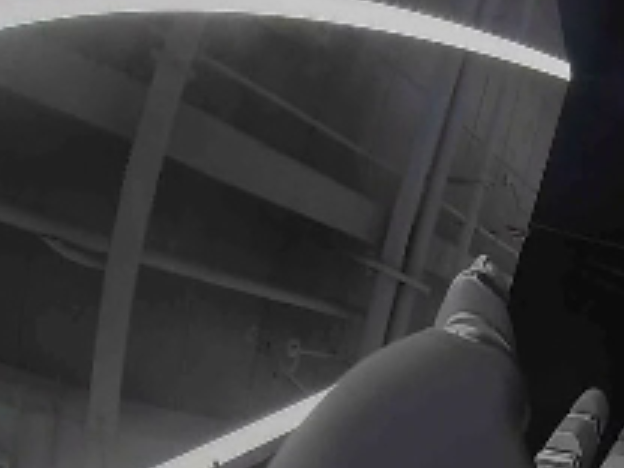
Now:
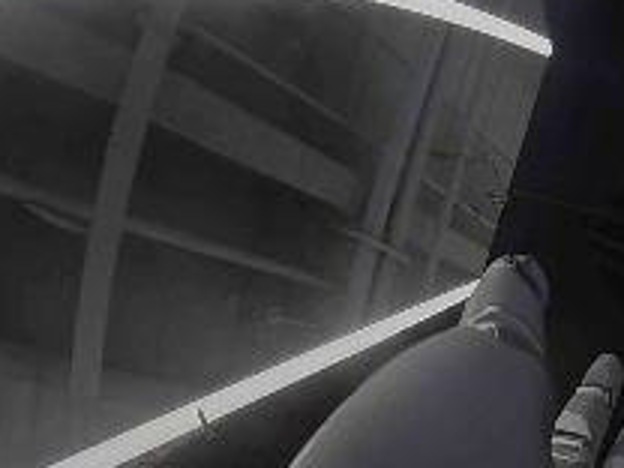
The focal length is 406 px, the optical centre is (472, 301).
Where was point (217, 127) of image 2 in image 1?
[234, 160]
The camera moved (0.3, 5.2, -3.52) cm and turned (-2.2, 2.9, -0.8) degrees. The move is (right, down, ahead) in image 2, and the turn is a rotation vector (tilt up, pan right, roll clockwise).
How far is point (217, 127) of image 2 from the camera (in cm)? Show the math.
Match in image 1: (234, 160)
Lens distortion: too large to triangulate
Depth ≈ 194.1 cm
